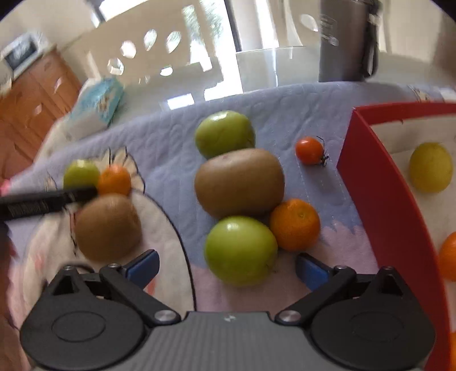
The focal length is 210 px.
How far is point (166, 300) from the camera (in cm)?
15.0
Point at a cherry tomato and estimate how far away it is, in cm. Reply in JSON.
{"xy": [309, 150], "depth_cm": 16.7}
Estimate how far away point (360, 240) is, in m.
0.14
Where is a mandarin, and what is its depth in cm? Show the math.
Location: (295, 224)
Opposite edges: (283, 201), (307, 248)
Apparent size = √((307 − 283)² + (248 − 201)²) = 53 px
True size ≈ 3.7 cm
Depth = focal length × true size / apparent size = 210 × 3.7 / 53 = 14.7 cm
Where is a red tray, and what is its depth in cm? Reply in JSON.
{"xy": [379, 182], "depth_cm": 11.0}
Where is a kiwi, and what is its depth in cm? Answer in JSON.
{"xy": [239, 182], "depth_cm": 13.9}
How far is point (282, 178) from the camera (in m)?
0.14
